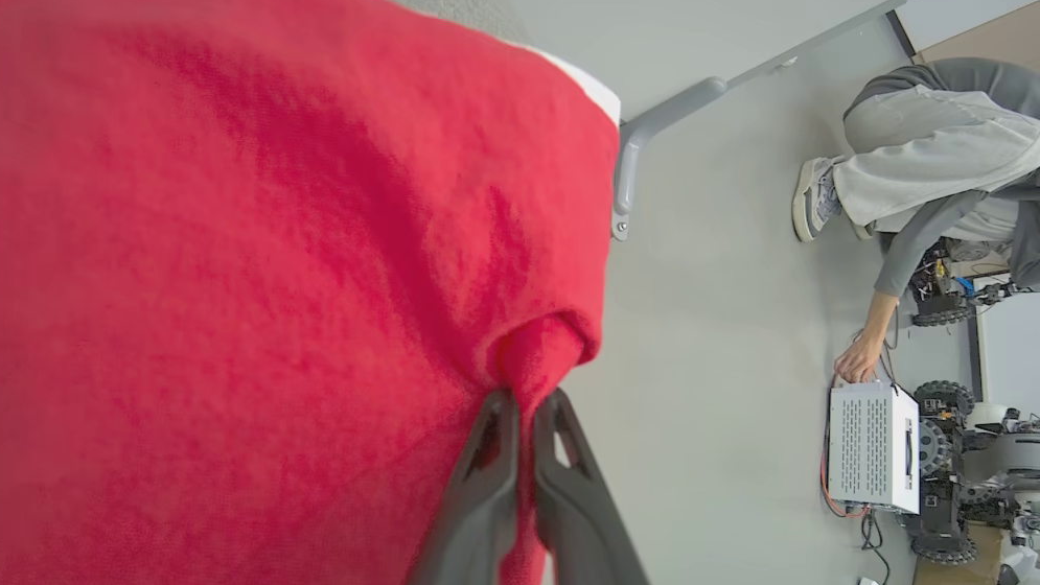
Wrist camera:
the white box width (metres) = 0.26
the white box to the person straight line (metres) = 0.75
